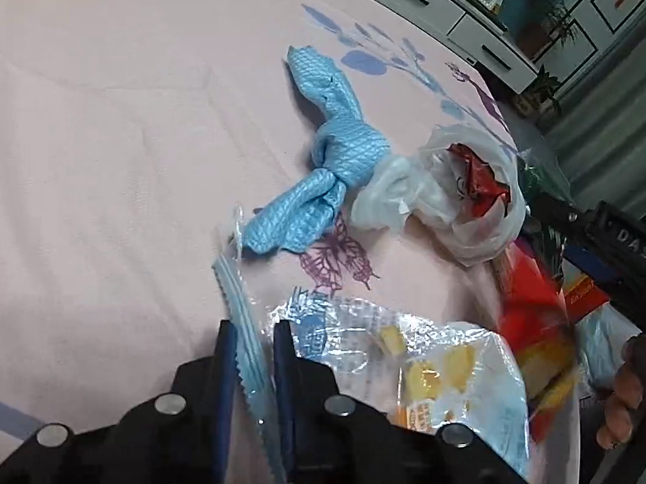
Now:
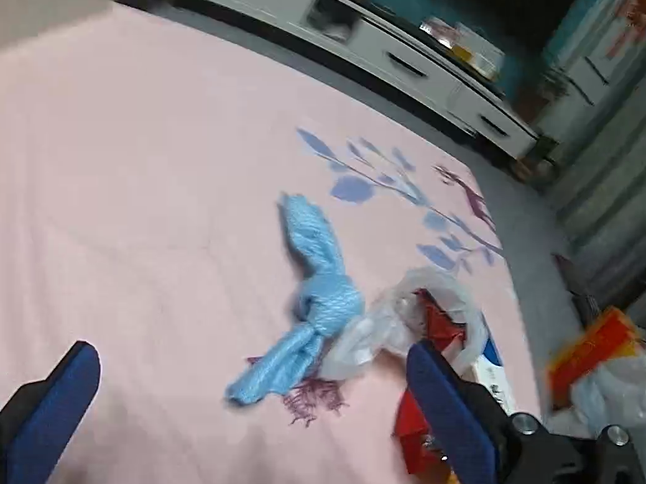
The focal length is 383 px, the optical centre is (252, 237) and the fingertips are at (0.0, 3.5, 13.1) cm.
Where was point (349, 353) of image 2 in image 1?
[385, 193]
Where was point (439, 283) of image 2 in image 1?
[476, 139]
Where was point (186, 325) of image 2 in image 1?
[178, 165]
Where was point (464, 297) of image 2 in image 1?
[503, 158]
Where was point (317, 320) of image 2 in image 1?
[337, 164]
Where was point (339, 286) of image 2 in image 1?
[361, 128]
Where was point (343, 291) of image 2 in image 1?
[366, 133]
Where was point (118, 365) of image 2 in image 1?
[91, 209]
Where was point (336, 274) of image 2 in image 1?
[355, 119]
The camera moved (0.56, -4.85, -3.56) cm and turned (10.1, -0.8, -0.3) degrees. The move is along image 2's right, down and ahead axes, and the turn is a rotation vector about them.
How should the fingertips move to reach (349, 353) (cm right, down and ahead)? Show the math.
Same point in image 1: (385, 193)
Lens distortion: too large to triangulate
Depth ≈ 18.1 cm
Right of the camera ≈ 4.8 cm
Down from the camera ≈ 5.8 cm
Offset = (right, down, depth) - fingertips = (4.8, 5.8, 18.1) - (0.0, 3.5, 13.1) = (4.8, 2.3, 5.0) cm
Between the fingers? no
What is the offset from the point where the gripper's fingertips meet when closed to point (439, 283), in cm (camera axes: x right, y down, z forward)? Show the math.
Same point in image 1: (476, 139)
Lens distortion: too large to triangulate
Depth ≈ 21.0 cm
Right of the camera ≈ 11.3 cm
Down from the camera ≈ 2.7 cm
Offset = (right, down, depth) - fingertips = (11.3, 2.7, 21.0) - (0.0, 3.5, 13.1) = (11.3, -0.8, 7.9) cm
Between the fingers? no
